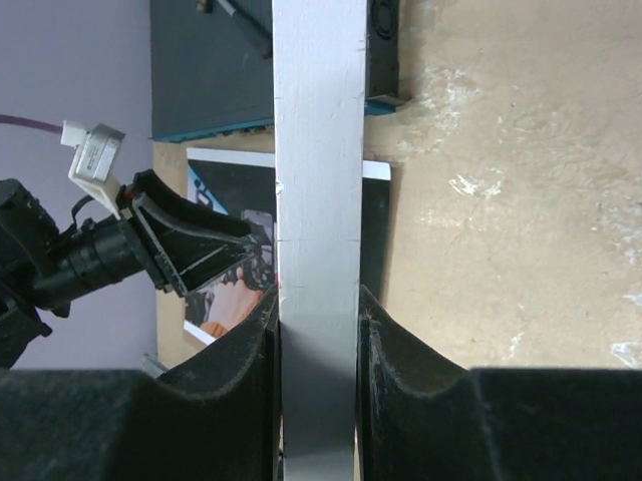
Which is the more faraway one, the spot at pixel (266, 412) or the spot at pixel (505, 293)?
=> The spot at pixel (505, 293).
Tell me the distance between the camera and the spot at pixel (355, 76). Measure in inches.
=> About 3.7 inches.
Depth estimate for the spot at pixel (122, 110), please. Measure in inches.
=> About 31.3 inches.
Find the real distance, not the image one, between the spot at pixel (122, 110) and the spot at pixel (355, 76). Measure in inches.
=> About 32.2 inches.
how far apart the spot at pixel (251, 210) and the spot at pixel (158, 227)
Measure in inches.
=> About 8.0 inches.
